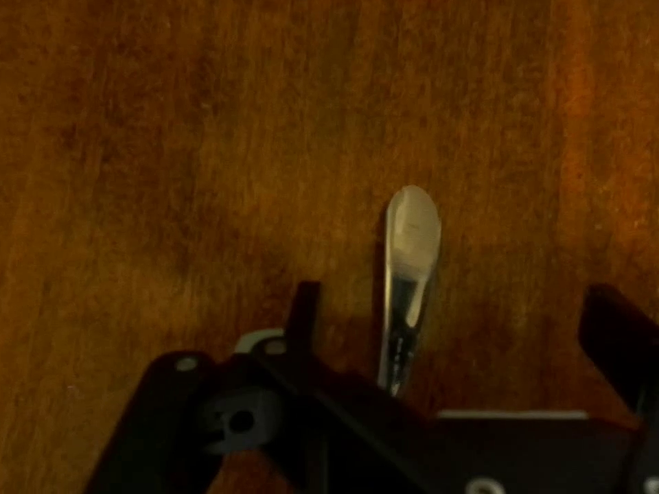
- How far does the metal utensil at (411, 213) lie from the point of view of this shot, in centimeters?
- Approximately 18.3 centimeters.
